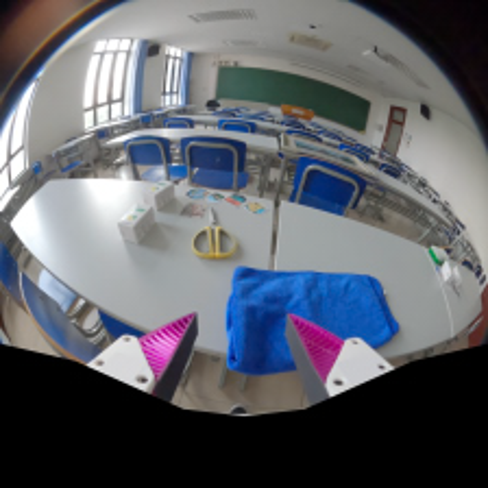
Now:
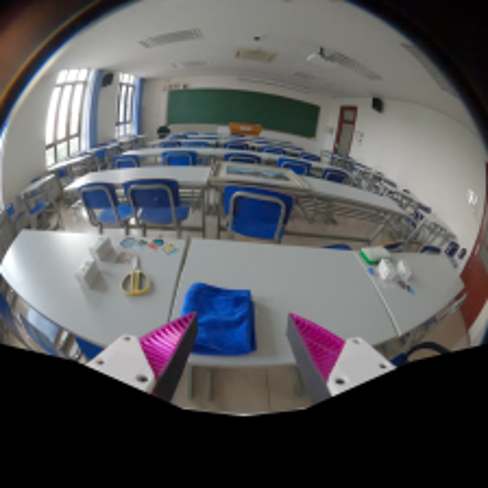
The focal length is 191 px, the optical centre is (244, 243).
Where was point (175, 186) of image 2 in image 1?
[242, 148]
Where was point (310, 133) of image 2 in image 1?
[360, 127]
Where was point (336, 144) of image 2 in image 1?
[384, 143]
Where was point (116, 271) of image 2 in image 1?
[182, 225]
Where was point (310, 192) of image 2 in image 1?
[377, 181]
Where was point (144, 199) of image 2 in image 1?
[204, 159]
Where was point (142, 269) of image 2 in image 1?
[222, 226]
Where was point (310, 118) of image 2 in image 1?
[361, 112]
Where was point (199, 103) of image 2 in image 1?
[250, 81]
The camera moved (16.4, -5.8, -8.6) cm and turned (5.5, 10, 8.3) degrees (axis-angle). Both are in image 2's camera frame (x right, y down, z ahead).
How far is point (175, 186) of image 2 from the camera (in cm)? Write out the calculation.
In image 1: (242, 148)
Lens distortion: too large to triangulate
Depth ≈ 102.7 cm
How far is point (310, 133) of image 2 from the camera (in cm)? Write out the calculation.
In image 1: (360, 127)
Lens distortion: too large to triangulate
Depth ≈ 617.6 cm
